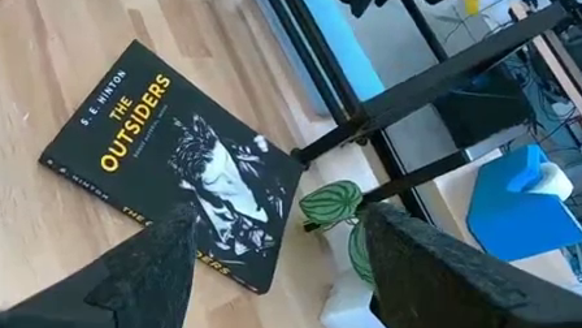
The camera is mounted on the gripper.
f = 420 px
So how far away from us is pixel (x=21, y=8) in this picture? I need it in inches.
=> Looks like 12.7 in.
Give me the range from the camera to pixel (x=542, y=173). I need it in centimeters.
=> Roughly 37.9 cm from the viewpoint.
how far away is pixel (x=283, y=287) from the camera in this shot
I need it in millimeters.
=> Estimated at 395 mm.
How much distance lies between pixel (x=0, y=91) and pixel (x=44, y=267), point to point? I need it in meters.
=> approx 0.133 m
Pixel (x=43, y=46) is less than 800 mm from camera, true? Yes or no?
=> Yes.
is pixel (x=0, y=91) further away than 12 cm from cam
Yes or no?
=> Yes.
